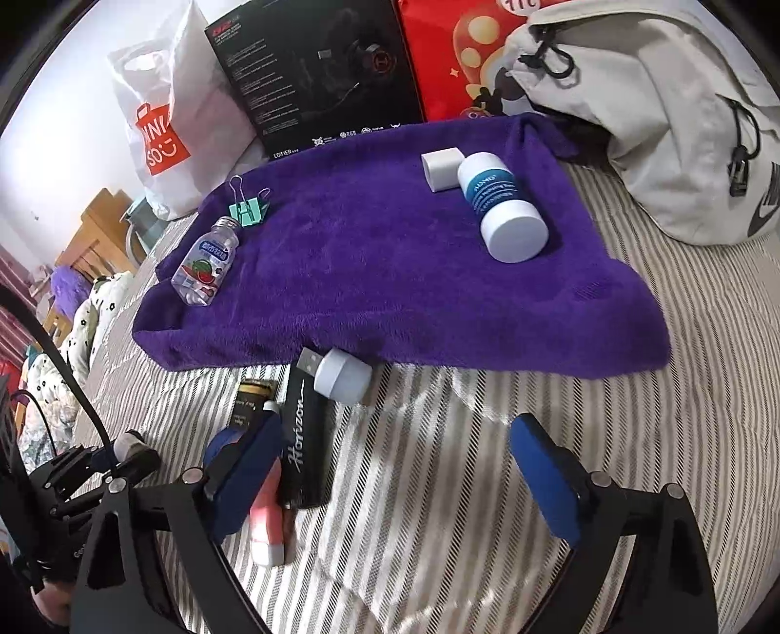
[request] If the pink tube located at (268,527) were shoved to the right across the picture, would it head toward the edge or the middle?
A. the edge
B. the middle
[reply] B.
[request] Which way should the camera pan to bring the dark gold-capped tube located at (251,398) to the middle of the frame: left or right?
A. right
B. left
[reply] B.
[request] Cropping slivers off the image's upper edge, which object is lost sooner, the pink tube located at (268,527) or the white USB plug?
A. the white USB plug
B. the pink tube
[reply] A.
